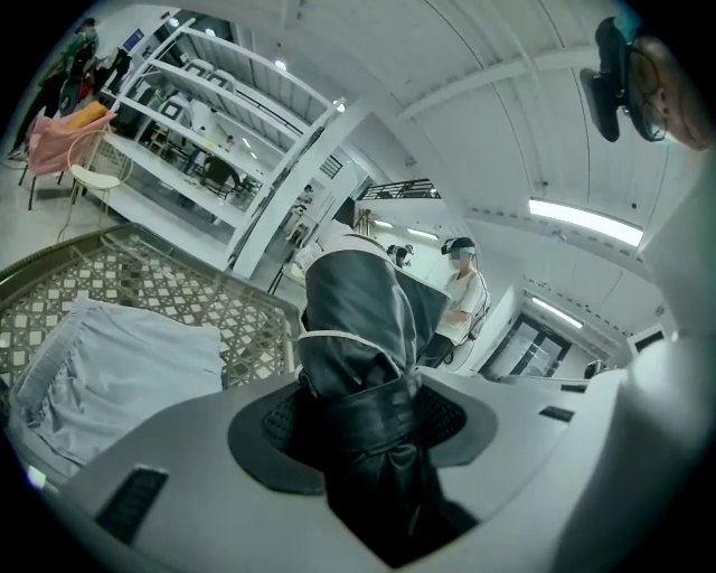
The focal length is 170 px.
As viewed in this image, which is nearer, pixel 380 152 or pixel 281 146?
pixel 281 146

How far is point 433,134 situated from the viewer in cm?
170.3

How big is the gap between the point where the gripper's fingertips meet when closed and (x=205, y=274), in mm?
524

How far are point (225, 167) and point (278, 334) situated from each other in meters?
2.078

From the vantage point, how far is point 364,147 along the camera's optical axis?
5.717 meters

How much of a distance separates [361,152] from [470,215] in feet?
19.627

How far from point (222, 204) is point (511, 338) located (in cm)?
658.7

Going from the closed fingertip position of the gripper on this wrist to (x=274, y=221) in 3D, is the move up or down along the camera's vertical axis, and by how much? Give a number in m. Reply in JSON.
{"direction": "up", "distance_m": 0.746}

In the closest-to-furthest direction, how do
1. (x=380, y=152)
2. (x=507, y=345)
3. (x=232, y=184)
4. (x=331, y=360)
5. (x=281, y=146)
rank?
(x=331, y=360) < (x=281, y=146) < (x=232, y=184) < (x=507, y=345) < (x=380, y=152)

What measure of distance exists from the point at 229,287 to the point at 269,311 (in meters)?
0.136

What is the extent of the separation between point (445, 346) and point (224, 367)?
1.408 metres

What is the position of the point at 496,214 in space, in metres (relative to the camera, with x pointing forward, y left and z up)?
(2.216, -2.219, 1.164)

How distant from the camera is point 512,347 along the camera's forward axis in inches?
145.38

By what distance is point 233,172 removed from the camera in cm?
140.7

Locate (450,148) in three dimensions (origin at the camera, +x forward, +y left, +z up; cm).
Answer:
(174.5, -120.4, 184.4)

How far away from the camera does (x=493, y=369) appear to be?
3.863 metres

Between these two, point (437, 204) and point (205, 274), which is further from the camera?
point (437, 204)

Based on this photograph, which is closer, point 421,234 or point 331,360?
point 331,360

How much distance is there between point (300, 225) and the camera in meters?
3.616

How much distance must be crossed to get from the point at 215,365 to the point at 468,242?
1452 millimetres

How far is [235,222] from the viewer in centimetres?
111.4

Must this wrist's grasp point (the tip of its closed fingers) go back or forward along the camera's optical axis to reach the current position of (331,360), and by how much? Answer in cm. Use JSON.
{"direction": "back", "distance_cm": 3.9}

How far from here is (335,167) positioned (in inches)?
248.61

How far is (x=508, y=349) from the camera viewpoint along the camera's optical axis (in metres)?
3.762

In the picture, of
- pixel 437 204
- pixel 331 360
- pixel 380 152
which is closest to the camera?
pixel 331 360

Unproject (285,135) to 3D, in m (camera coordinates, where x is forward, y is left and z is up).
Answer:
(1.018, 0.594, 1.189)

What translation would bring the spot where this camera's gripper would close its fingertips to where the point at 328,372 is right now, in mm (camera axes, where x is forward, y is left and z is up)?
(-38, 23, 14)
